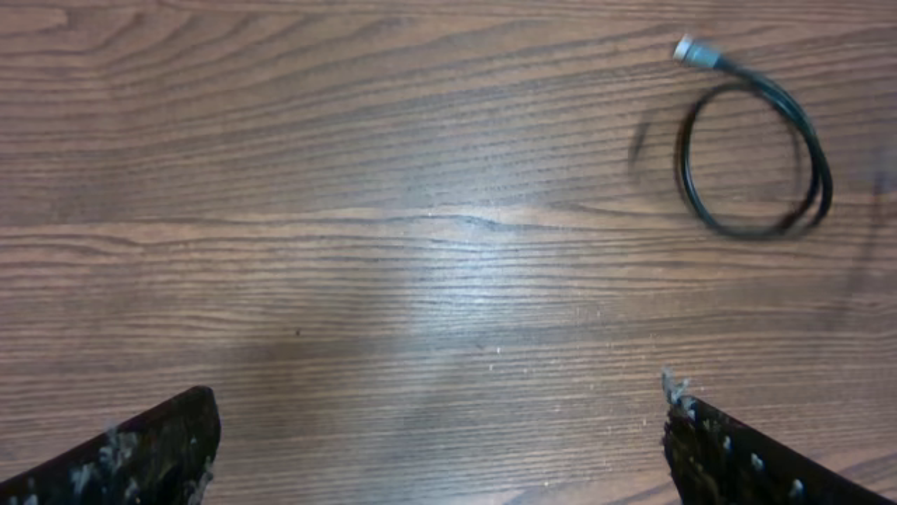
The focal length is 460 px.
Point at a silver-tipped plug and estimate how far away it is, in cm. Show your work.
Location: (693, 54)
Edge pixels: (677, 44), (716, 64)
Span in pixels = √((716 − 677)² + (64 − 44)²) = 44 px
Real span ≈ 2.9 cm
Distance from the camera = focal length × real span ÷ span in pixels = 460 × 2.9 ÷ 44 = 30.3 cm
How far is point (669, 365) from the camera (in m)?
0.273
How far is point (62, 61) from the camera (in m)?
0.251
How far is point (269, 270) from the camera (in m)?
0.252
